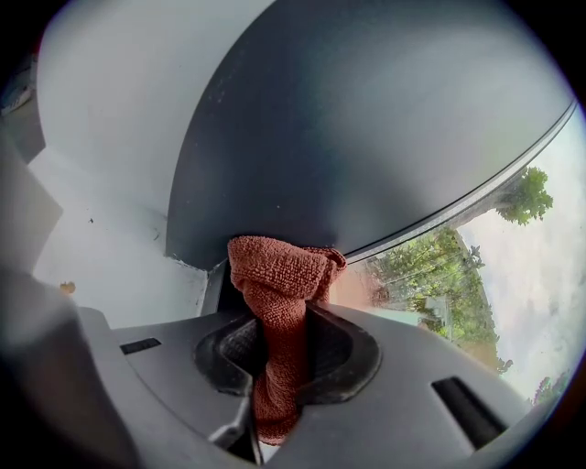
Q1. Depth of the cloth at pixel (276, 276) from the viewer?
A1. around 0.064 m

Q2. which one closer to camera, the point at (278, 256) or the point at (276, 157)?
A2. the point at (276, 157)

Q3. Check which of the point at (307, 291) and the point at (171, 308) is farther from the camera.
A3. the point at (171, 308)

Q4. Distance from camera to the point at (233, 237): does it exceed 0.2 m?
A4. no

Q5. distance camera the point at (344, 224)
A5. around 0.071 m

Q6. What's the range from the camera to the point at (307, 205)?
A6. around 0.062 m

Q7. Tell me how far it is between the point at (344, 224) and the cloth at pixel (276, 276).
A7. around 0.044 m

